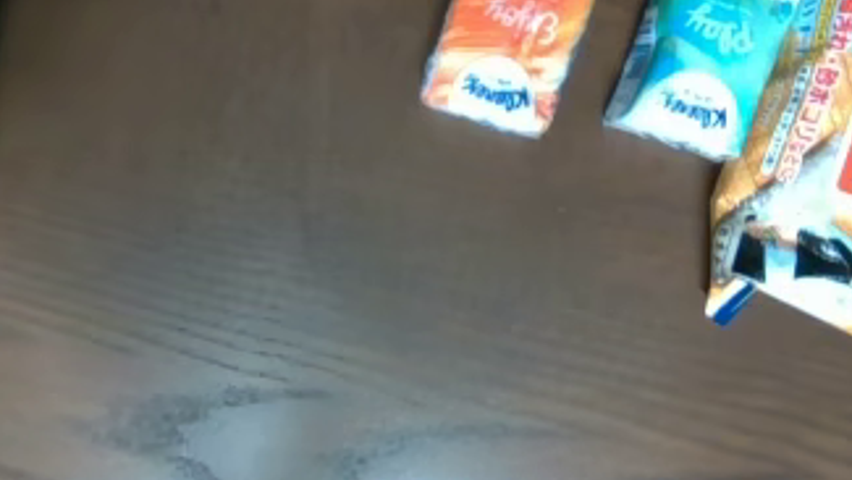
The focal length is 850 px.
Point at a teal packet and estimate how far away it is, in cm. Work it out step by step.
Position in the image: (724, 3)
Edge pixels: (640, 28), (767, 77)
Size in pixels = sqrt((767 - 640)**2 + (77 - 28)**2) = 136 px
Physical size ~ 5.2 cm
Depth = focal length * physical size / size in pixels = 850 * 5.2 / 136 = 32.5 cm
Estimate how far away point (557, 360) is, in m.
0.38
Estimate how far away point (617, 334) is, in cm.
37.7
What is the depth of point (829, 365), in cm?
37.4
